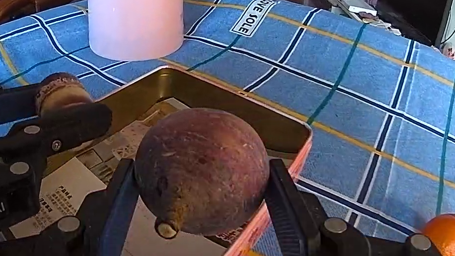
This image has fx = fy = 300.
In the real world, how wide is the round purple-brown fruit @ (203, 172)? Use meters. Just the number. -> 0.048
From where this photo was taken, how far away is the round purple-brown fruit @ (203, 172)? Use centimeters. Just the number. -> 9.2
